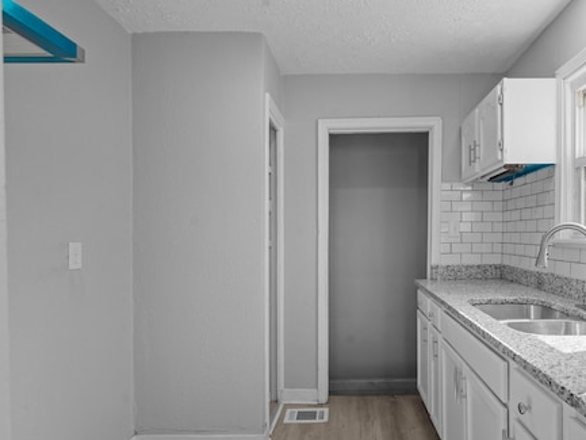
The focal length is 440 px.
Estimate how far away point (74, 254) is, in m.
2.045
